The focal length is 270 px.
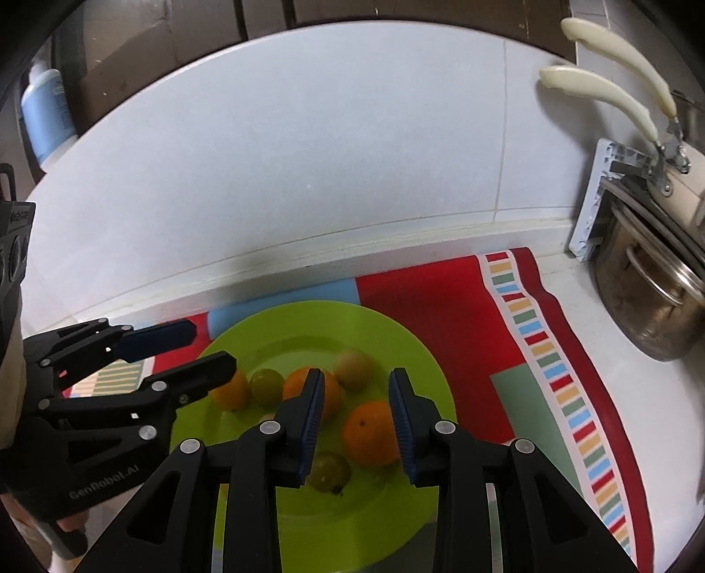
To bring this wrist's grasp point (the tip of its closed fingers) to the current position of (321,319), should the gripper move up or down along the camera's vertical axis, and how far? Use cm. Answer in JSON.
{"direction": "up", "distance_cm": 2.3}

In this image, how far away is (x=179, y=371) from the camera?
9.9cm

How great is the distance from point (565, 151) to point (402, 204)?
0.201 meters

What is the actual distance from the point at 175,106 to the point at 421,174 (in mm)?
208

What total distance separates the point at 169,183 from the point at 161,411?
183mm

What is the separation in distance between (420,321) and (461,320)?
0.037 meters

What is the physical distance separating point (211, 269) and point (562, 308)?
1.151 ft

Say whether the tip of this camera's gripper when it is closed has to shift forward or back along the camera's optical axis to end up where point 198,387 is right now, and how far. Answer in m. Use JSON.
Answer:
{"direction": "back", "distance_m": 0.026}

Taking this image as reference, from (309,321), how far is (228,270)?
0.096 metres

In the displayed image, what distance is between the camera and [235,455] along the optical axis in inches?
2.43

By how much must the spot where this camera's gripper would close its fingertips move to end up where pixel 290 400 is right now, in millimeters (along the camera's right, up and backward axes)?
(-25, 1, 36)

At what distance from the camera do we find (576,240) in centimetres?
23.8

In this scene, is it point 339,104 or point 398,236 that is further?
point 398,236

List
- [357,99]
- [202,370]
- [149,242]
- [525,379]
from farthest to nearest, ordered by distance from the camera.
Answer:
[149,242]
[525,379]
[357,99]
[202,370]

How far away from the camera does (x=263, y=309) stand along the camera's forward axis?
243 millimetres

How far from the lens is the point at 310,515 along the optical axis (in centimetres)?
12.9

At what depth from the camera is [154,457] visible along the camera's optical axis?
0.063 metres

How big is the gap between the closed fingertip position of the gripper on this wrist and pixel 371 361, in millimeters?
67

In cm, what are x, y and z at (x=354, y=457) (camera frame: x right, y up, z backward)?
(-0.1, -8.9, -13.8)

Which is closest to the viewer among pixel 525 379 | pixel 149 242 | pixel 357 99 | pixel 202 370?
pixel 202 370

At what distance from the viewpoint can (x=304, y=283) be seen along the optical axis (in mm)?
248

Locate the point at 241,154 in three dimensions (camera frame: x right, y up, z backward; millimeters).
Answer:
(-87, 112, -170)

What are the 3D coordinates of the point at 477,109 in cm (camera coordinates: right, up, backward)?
(10.0, 16.0, -16.5)

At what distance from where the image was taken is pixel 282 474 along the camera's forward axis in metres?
0.065

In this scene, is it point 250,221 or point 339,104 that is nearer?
point 339,104

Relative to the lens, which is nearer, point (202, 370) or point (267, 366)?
point (202, 370)

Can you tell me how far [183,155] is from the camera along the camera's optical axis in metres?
0.157
